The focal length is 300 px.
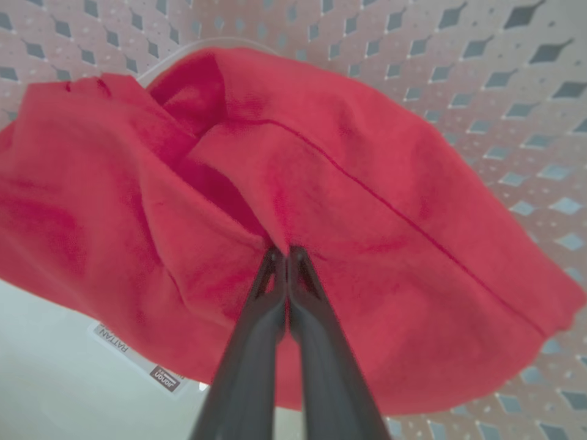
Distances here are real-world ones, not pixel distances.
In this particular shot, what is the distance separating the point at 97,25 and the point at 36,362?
208 mm

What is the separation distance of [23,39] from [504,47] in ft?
0.577

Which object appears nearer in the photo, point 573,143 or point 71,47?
point 573,143

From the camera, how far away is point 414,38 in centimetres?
10.4

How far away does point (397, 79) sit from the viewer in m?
0.121

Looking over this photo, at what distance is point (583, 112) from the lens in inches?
3.24

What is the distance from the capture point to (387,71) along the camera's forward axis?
12.1 centimetres

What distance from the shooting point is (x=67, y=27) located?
126 mm

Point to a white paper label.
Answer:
(139,360)

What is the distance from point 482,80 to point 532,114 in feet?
0.063

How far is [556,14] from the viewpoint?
0.240 feet

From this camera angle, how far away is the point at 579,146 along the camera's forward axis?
8.7 cm

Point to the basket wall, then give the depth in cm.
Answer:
(573,123), 8.5 cm

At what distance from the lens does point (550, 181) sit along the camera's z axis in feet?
0.324

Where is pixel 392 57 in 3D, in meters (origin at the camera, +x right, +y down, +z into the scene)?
(0.038, -0.062, 0.115)

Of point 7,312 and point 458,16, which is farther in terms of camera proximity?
point 7,312

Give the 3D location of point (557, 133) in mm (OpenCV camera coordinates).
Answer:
(82, -27, 90)

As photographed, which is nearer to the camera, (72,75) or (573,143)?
(573,143)

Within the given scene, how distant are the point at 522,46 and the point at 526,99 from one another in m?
0.016
